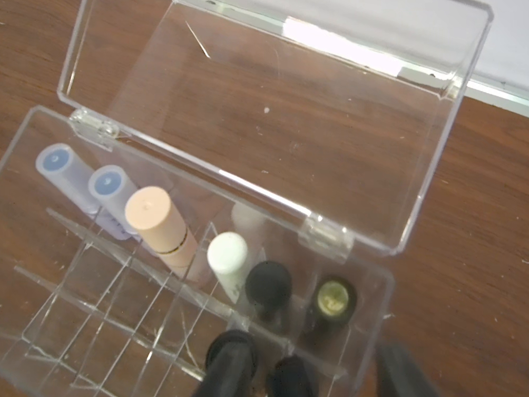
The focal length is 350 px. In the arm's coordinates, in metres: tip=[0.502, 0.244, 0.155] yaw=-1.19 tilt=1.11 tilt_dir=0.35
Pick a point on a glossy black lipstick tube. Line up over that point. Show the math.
Glossy black lipstick tube: at (293, 391)
Spot straight below the gripper: (289, 386)
Error right in the image ≈ 0.001 m
Error up in the image ≈ -0.002 m
Image right, in the arm's axes = (cos(yaw), sin(yaw)) = (cos(-1.19), sin(-1.19)) = (0.372, -0.928)
Image up, in the arm's axes = (-sin(yaw), cos(yaw)) = (0.928, 0.372)
Move = error right × image right + error up × image up = 0.001 × (0.372, -0.928) + (-0.002) × (0.928, 0.372) = (-0.001, -0.002) m
New position = tip + move = (0.502, 0.244) + (-0.001, -0.002) = (0.501, 0.242) m
Length of the move = √((-0.001)² + (-0.002)²) = 0.002 m
Lined up before moving (within 0.02 m)? 0.002 < 0.02, so yes
